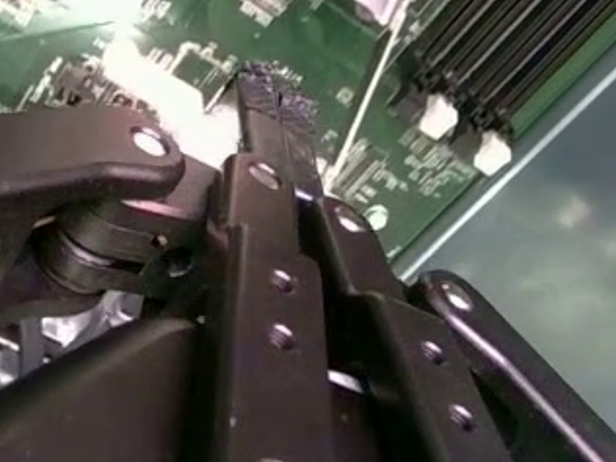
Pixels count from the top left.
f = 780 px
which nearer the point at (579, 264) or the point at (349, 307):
the point at (349, 307)
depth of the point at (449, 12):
209 mm
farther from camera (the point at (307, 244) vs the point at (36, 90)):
the point at (36, 90)
